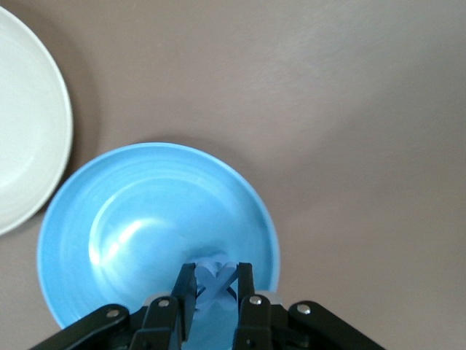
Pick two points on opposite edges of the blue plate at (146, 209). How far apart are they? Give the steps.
Physical span ≈ 18.7 cm
Opposite edges: (38, 246), (264, 207)
Span in pixels = √((264 - 38)² + (246 - 207)²) = 229 px
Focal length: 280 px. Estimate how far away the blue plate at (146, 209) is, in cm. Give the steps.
Distance = focal length × physical span / span in pixels = 280 × 18.7 / 229 = 22.9 cm
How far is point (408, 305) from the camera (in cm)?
26.7
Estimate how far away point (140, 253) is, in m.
0.253
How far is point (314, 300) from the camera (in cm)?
26.4
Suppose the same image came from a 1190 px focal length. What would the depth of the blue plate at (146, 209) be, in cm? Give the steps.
Distance = focal length × physical span / span in pixels = 1190 × 18.7 / 229 = 97.2 cm
